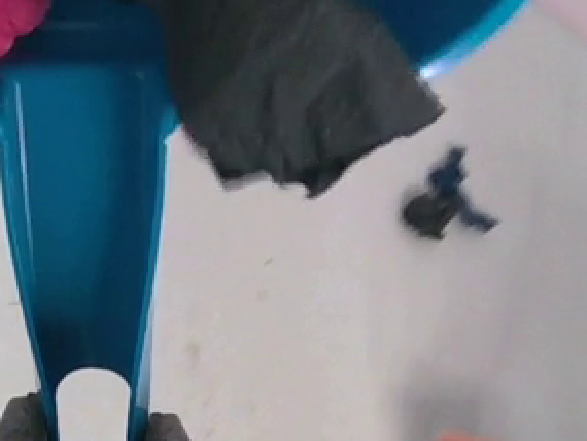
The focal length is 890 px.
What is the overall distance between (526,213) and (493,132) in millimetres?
75

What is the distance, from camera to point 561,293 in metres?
0.829

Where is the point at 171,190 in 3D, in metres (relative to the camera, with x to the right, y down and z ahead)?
(-0.079, -0.019, 0.571)

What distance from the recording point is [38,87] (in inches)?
4.02

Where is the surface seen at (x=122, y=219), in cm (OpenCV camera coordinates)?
(-2.2, 0.0, 11.2)

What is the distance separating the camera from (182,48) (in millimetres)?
101

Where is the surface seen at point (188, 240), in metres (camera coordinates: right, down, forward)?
(-0.069, 0.013, 0.570)

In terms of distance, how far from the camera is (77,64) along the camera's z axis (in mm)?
102

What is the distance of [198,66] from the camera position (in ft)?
0.329

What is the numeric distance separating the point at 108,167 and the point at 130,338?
0.077 ft

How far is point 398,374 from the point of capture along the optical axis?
671mm

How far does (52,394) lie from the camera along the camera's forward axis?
0.380 ft

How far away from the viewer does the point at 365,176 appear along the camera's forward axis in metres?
0.695

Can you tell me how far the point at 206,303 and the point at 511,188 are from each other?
0.350 meters

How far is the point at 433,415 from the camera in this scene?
0.685 m

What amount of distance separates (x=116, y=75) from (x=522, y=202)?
0.745 m

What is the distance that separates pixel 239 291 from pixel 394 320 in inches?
5.74
